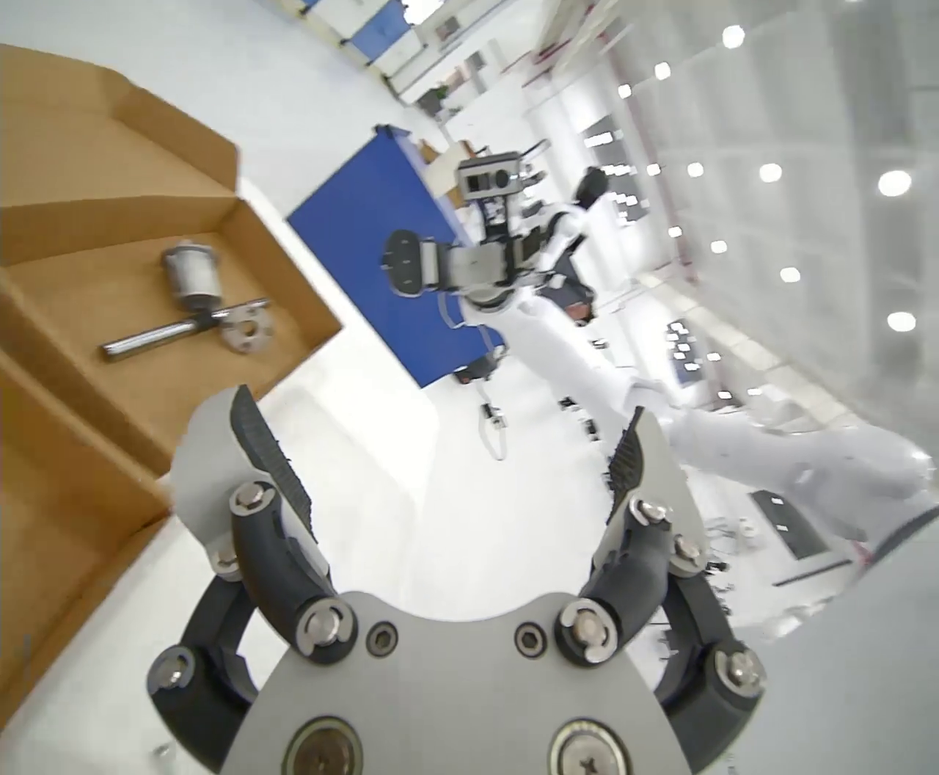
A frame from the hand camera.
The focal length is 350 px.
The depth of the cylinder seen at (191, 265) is thirty-six centimetres.
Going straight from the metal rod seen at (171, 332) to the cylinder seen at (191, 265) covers eight centimetres.
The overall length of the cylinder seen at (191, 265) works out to seven centimetres.
